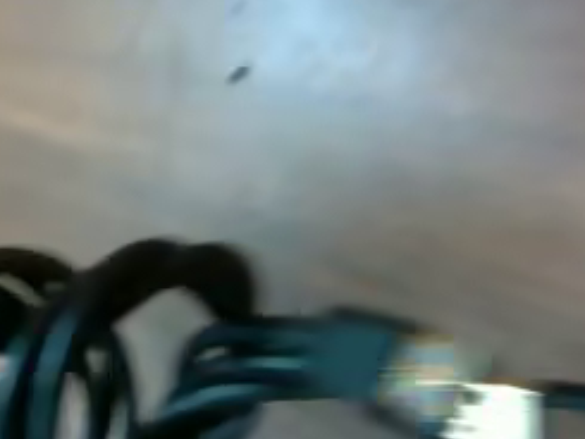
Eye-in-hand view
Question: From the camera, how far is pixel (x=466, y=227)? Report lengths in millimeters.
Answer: 309

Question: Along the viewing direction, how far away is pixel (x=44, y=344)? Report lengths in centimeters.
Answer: 14.8

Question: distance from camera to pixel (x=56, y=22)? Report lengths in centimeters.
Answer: 46.1

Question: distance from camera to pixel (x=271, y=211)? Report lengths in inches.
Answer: 14.1

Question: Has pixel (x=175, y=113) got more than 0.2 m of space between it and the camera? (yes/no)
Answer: Yes.

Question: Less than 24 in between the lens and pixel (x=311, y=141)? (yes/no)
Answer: Yes.

